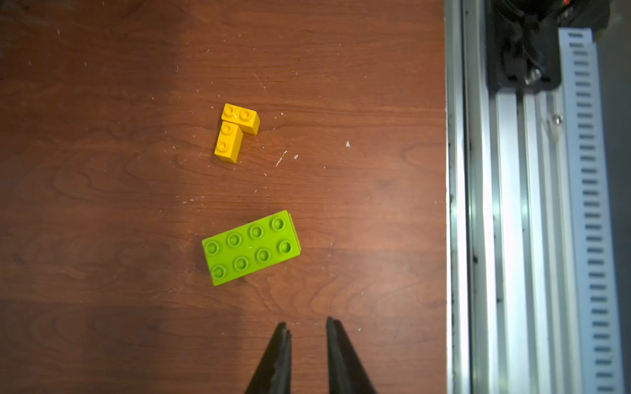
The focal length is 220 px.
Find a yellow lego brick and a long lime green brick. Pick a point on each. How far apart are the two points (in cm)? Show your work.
Yellow lego brick: pixel (244, 117), depth ≈ 21.6 cm
Long lime green brick: pixel (259, 244), depth ≈ 17.4 cm
Difference in the image plane ≈ 11.2 cm
Depth difference = 21.6 − 17.4 = 4.2 cm
Distance = √(difference in the image plane² + depth difference²) = √(11.2² + 4.2²) = 12.0 cm
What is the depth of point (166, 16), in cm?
24.1
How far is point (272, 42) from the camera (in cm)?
24.1
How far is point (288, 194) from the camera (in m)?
0.228
